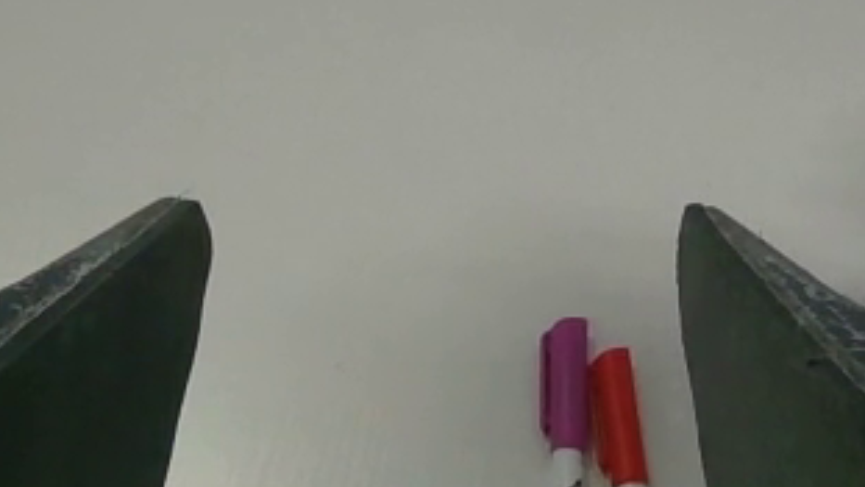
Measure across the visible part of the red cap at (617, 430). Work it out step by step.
Physical span ≈ 3.8 cm
Opposite edges: (606, 352), (625, 482)
Span in pixels = sqrt((625 - 606)^2 + (482 - 352)^2) = 131 px
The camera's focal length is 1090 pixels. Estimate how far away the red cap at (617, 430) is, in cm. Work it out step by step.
Depth = focal length * physical span / span in pixels = 1090 * 3.8 / 131 = 31.6 cm
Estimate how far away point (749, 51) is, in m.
0.429
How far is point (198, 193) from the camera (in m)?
0.360
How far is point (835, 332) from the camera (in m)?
0.097
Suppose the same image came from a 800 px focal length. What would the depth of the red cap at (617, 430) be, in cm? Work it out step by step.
Depth = focal length * physical span / span in pixels = 800 * 3.8 / 131 = 23.2 cm
